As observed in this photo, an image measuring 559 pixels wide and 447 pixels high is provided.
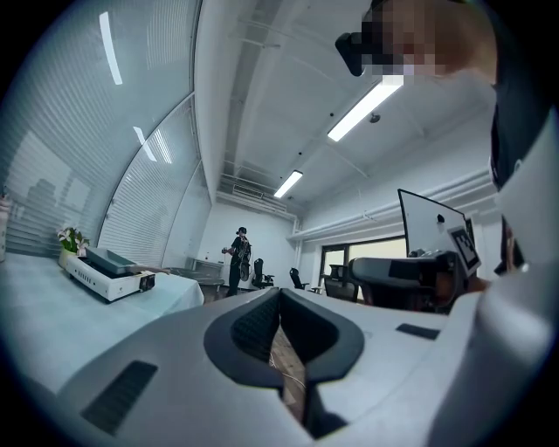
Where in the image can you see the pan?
(113, 257)

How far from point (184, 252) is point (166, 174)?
170.4 cm

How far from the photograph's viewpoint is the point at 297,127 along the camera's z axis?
2148mm

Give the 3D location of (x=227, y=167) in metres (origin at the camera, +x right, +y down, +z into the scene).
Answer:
(-1.494, -1.603, 3.485)

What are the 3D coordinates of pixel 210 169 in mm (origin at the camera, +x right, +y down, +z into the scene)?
(-1398, -1070, 2375)

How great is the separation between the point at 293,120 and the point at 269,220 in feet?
10.205

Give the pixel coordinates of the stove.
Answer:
(103, 274)

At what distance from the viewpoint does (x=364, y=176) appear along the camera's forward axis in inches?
103.33

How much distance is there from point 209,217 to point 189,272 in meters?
2.501

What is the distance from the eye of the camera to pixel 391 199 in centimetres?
196.1

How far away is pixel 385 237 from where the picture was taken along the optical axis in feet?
7.269

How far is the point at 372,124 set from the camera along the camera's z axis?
167.4 centimetres

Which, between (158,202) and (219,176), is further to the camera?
(219,176)

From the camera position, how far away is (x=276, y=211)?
4.274 metres

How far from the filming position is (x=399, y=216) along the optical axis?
1.978 metres

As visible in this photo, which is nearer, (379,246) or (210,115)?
(210,115)

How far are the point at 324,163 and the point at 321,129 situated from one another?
32.14 inches

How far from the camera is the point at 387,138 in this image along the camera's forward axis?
1797 mm

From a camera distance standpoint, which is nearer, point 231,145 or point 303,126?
point 303,126
